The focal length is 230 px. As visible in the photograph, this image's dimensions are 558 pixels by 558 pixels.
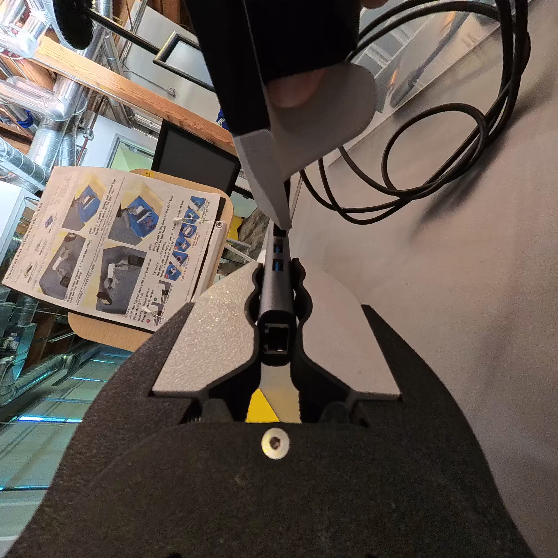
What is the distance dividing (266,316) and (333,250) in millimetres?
252

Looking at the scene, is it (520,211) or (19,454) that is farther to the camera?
(19,454)

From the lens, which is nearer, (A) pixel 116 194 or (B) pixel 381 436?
(B) pixel 381 436

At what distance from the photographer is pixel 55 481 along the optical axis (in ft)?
0.153

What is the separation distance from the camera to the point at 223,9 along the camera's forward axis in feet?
0.206

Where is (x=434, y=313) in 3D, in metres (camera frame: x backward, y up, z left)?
(-0.171, -0.025, -0.114)

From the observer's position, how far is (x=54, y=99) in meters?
2.371

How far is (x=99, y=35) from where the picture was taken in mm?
2572

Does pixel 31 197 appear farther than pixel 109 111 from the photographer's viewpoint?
No

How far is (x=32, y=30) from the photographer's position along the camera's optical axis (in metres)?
1.976

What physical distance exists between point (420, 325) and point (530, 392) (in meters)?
0.067

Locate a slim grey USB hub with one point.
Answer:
(276, 305)

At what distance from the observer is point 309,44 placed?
0.242ft

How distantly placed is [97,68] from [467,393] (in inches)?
142.59

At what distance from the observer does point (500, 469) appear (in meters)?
0.118

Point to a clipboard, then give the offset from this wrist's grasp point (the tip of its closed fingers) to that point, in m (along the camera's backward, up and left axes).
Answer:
(121,241), offset (-0.301, 0.062, 0.299)

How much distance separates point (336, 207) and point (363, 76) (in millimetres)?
148

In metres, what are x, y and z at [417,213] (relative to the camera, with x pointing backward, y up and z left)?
(-0.211, 0.059, -0.125)

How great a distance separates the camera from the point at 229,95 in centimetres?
7.8
